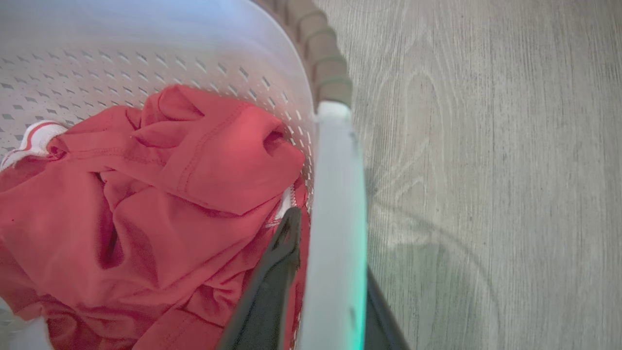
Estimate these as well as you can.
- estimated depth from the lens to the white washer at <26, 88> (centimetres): white washer not visible
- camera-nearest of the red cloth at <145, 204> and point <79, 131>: red cloth at <145, 204>
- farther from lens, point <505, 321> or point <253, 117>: point <505, 321>
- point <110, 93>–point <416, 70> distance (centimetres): 27
